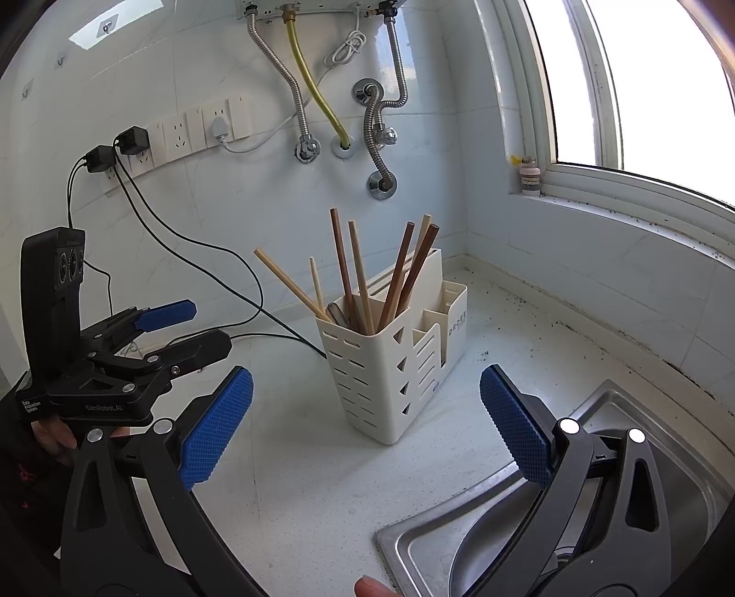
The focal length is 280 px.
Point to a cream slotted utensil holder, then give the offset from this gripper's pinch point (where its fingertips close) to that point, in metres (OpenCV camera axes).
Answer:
[391,372], offset (0.022, 0.041, 0.127)

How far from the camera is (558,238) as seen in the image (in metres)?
0.42

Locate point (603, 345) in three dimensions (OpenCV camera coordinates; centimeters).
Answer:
(40.6, 9.5, 34.8)

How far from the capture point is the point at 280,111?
0.44 meters

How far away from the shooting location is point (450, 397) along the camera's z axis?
35.3 centimetres

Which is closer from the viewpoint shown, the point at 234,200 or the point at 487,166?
the point at 234,200

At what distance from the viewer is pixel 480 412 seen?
318 millimetres

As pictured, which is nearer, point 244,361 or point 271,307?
point 244,361

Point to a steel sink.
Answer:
[610,413]

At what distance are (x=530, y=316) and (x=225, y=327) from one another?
0.63 m

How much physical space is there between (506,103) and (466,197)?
266mm

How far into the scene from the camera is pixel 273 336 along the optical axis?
1.842 ft

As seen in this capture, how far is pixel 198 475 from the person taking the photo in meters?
0.05

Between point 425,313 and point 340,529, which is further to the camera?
point 425,313

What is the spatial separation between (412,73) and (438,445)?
69.2 centimetres

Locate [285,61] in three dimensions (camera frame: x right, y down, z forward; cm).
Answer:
(-15.4, -43.8, 39.3)

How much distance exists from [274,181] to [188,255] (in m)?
0.23

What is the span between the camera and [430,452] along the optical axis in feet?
0.93

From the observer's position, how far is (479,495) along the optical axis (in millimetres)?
214
